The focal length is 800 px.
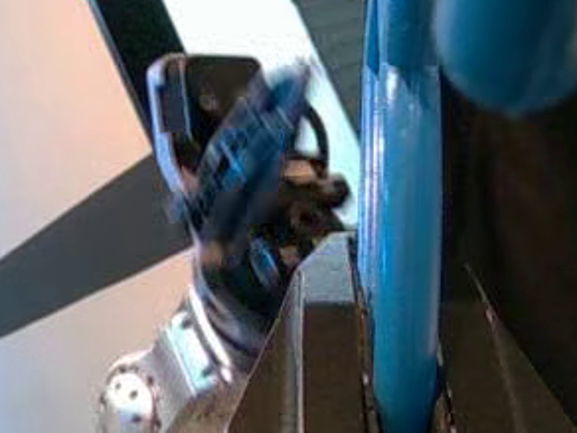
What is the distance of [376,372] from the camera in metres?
0.074

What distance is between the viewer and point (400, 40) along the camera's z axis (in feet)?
0.242

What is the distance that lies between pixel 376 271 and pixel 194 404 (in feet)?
0.850

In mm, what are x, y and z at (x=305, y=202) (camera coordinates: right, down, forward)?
(5, -5, 264)

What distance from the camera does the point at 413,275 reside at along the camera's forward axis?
0.072 m

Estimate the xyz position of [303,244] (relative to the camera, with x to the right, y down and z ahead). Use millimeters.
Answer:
(5, 9, 267)

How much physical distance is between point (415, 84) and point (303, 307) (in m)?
0.026

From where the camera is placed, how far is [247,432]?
0.239 feet

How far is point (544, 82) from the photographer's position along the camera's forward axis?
70mm

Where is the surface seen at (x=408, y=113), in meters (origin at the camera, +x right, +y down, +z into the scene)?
(0.011, -0.010, 0.073)

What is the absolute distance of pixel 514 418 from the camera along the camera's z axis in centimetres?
7.2

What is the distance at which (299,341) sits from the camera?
7.9cm

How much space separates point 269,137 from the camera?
21.9 centimetres

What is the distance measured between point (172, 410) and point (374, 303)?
269mm

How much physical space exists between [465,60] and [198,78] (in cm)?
24.6

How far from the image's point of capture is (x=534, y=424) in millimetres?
72
